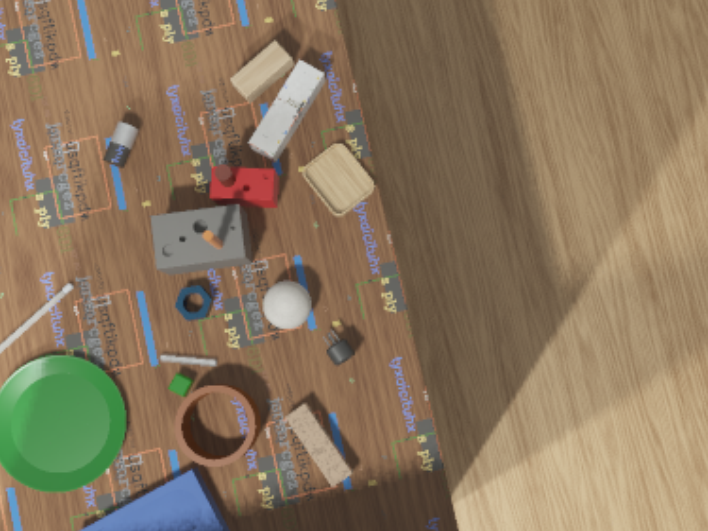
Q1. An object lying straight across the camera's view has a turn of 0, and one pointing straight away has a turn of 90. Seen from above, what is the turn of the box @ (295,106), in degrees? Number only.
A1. 59

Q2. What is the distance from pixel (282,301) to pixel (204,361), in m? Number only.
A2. 0.13

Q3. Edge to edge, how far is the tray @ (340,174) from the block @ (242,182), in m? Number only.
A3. 0.03

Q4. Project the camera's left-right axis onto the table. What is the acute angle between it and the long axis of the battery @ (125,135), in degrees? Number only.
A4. 70

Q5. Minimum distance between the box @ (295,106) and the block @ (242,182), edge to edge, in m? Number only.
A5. 0.02

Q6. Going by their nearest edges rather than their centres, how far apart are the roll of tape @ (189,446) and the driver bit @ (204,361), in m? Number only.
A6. 0.02

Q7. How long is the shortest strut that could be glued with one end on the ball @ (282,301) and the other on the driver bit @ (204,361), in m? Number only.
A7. 0.08

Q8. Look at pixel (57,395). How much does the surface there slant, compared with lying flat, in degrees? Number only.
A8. 0

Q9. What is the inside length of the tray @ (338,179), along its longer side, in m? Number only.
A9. 0.07

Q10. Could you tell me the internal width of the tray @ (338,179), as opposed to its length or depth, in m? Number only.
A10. 0.06

